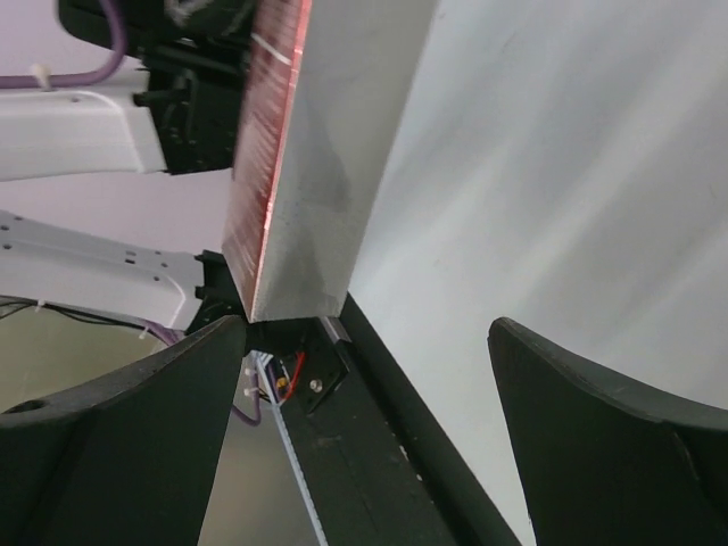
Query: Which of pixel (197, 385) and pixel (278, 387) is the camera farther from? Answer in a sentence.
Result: Between pixel (197, 385) and pixel (278, 387), the one lying at greater depth is pixel (278, 387).
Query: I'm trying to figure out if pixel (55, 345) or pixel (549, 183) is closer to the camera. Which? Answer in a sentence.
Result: Between pixel (549, 183) and pixel (55, 345), the nearer to the camera turns out to be pixel (549, 183).
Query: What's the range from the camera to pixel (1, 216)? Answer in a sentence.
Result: The camera sees pixel (1, 216) at a depth of 35.3 centimeters.
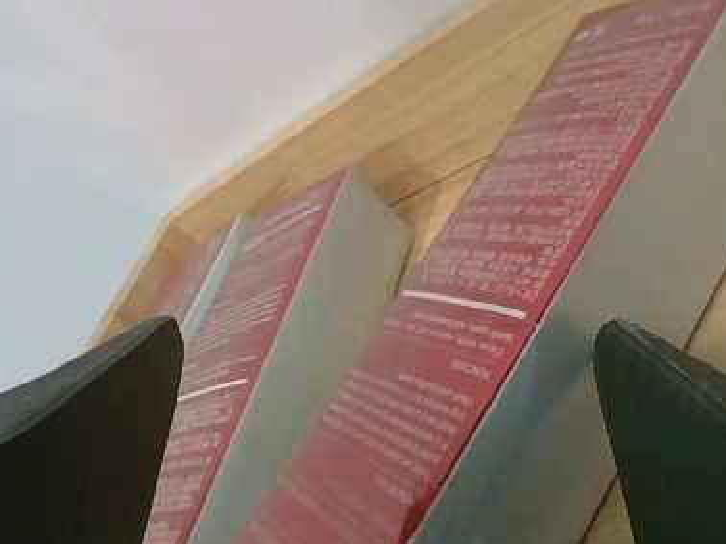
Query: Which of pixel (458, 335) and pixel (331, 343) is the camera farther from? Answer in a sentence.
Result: Between pixel (458, 335) and pixel (331, 343), the one lying at greater depth is pixel (331, 343).
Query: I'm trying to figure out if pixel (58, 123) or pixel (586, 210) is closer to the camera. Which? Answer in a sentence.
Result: Between pixel (586, 210) and pixel (58, 123), the nearer to the camera turns out to be pixel (586, 210).
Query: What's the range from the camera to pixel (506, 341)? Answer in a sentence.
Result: The camera sees pixel (506, 341) at a depth of 14.6 centimeters.
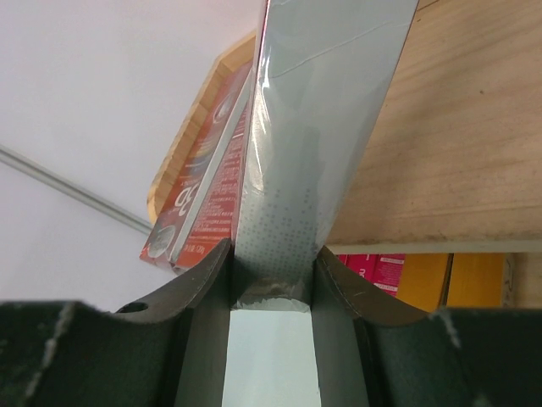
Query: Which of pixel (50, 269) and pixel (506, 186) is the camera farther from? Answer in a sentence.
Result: Between pixel (50, 269) and pixel (506, 186), the one lying at greater depth is pixel (50, 269).
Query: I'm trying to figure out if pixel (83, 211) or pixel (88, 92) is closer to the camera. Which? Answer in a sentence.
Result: Between pixel (88, 92) and pixel (83, 211), the nearer to the camera turns out to be pixel (88, 92).
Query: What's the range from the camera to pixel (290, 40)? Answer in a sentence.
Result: The camera sees pixel (290, 40) at a depth of 9.3 centimeters.
